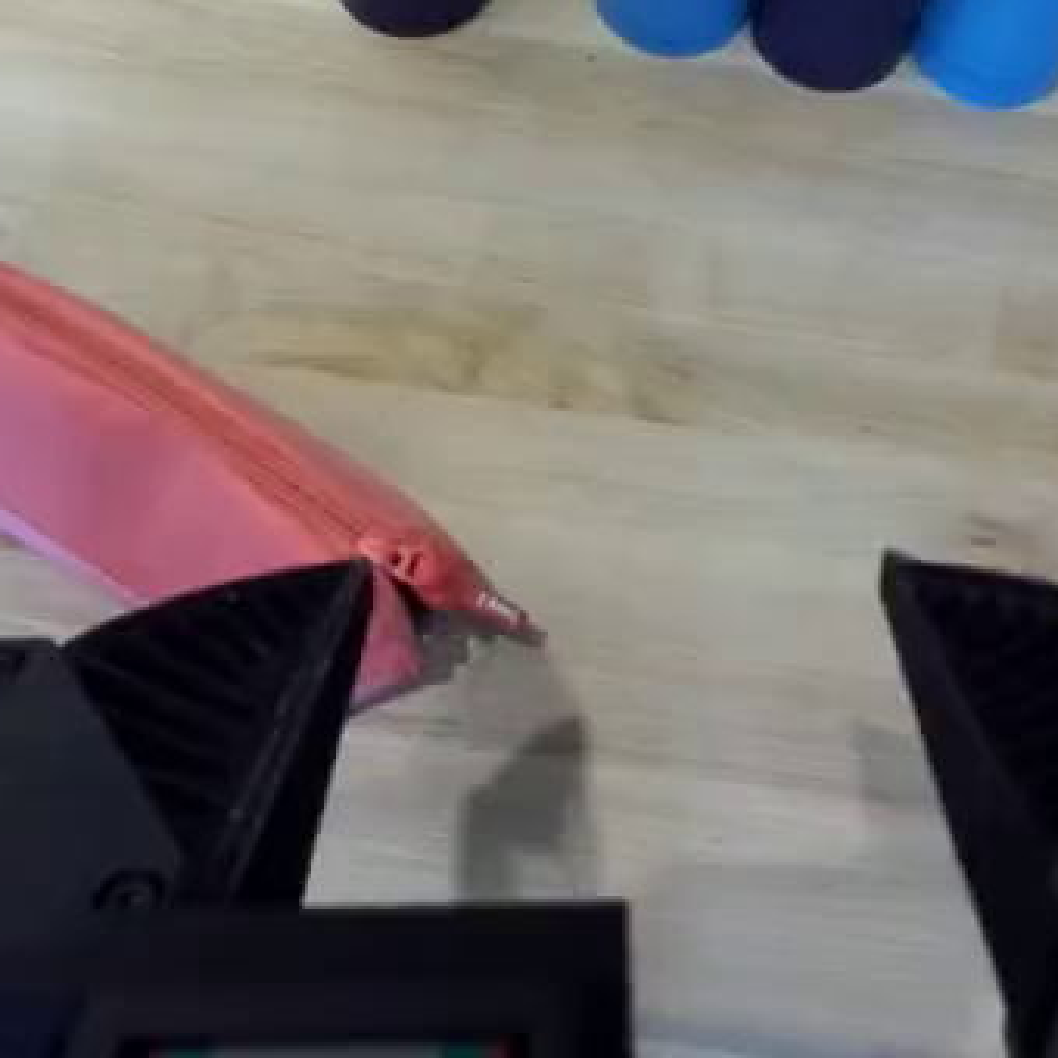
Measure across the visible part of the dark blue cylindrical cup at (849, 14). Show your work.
Real size ≈ 7.1 cm
Opposite edges: (754, 14), (916, 14)
Size in pixels = 916 − 754 = 162 px
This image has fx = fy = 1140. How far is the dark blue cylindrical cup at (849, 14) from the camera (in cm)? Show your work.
Depth = focal length × real size ÷ size in pixels = 1140 × 7.1 ÷ 162 = 50.0 cm
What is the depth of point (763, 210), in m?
0.501
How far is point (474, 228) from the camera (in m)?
0.491
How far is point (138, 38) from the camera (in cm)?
51.8
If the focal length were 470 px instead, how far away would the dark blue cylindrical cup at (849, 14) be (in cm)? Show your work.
Depth = focal length × real size ÷ size in pixels = 470 × 7.1 ÷ 162 = 20.6 cm
